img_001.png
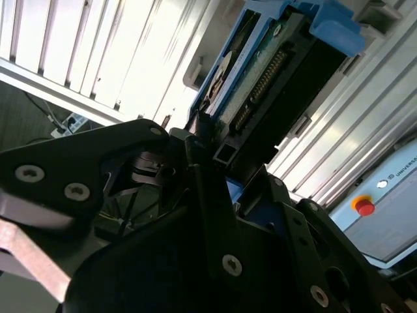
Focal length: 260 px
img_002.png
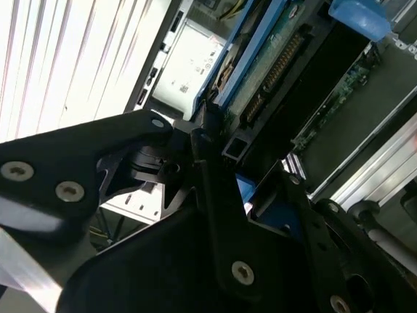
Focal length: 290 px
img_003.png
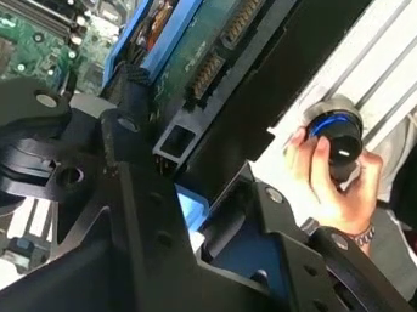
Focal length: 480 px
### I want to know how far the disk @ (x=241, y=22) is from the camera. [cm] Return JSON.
{"result_cm": 11.0}

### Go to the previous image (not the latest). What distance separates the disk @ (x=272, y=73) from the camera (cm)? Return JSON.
{"result_cm": 10.4}

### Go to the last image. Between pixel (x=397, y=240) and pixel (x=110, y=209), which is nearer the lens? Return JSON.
{"result": "pixel (x=110, y=209)"}

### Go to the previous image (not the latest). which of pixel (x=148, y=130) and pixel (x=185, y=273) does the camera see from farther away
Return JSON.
{"result": "pixel (x=148, y=130)"}

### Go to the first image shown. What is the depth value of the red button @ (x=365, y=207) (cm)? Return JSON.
{"result_cm": 44.9}

